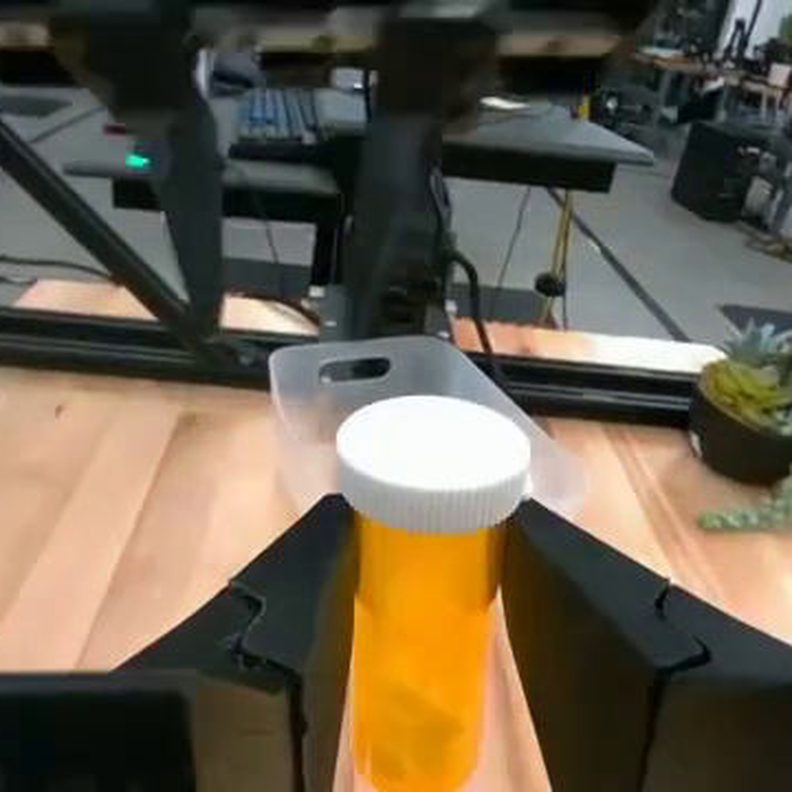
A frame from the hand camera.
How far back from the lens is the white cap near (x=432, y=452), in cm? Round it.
about 10 cm
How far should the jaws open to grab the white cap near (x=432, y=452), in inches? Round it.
about 1 in
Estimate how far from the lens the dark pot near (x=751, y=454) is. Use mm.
about 528 mm
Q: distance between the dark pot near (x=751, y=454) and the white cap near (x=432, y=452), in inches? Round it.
about 20 in
